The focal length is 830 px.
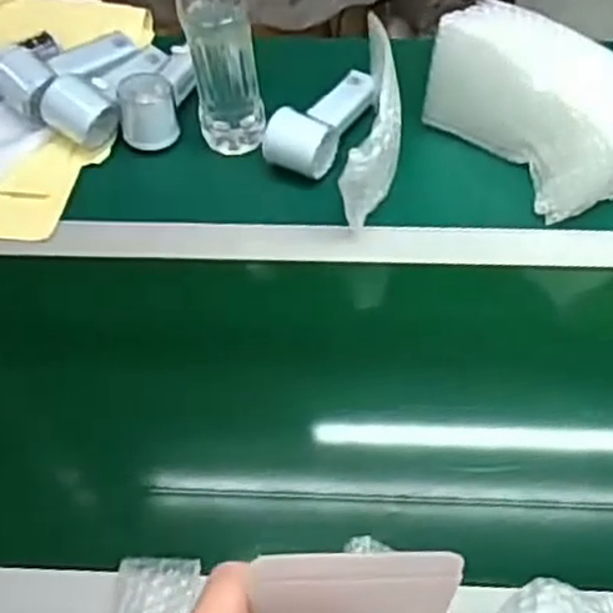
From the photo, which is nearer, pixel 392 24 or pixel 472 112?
pixel 472 112

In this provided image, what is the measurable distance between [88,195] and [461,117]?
0.382m

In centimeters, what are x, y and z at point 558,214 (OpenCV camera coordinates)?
(23.9, -8.7, 78.2)

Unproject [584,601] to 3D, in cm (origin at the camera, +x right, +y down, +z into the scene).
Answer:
(15.9, 16.8, 45.7)

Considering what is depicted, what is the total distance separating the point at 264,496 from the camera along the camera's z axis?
0.647 m

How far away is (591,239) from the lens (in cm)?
90.5

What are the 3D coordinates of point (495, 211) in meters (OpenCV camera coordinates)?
(0.213, -0.106, 0.934)

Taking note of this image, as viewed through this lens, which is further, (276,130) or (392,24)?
(392,24)

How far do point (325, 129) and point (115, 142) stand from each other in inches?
9.06

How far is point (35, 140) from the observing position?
2.884 ft

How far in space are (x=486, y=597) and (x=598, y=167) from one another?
1.380 feet

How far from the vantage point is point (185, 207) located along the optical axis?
847 millimetres

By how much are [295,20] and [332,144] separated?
0.794 meters

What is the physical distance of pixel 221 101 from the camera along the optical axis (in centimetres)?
82.5

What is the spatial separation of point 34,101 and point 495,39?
1.501ft

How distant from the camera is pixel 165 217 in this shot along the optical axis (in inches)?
33.34

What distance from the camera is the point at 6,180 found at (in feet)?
2.805

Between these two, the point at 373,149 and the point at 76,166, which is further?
the point at 76,166

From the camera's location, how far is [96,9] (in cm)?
97.6

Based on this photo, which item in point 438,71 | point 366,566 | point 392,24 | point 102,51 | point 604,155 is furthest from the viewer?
point 392,24

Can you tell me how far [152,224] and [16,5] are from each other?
1.106 ft

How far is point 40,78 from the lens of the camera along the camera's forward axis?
890mm

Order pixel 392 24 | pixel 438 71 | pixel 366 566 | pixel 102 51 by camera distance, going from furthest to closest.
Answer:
pixel 392 24
pixel 102 51
pixel 438 71
pixel 366 566
